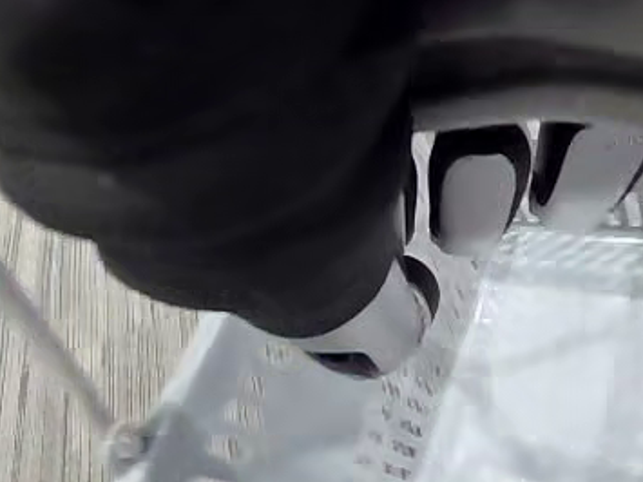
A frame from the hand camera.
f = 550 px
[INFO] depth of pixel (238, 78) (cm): 4.7
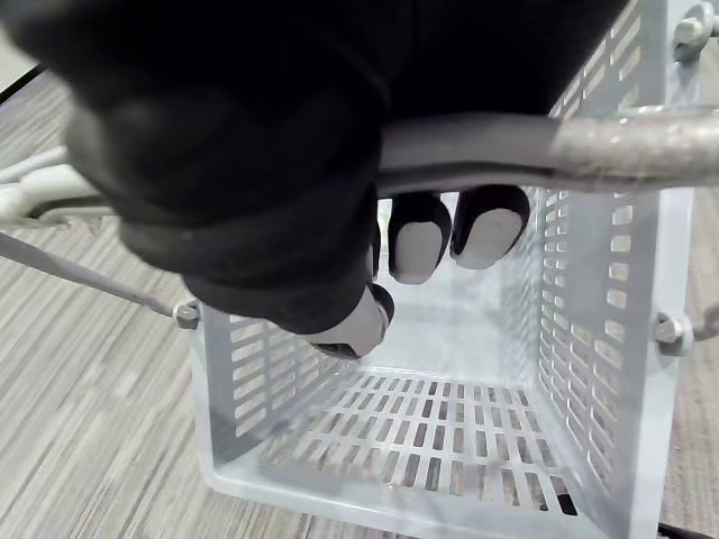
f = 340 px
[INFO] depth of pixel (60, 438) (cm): 69.8
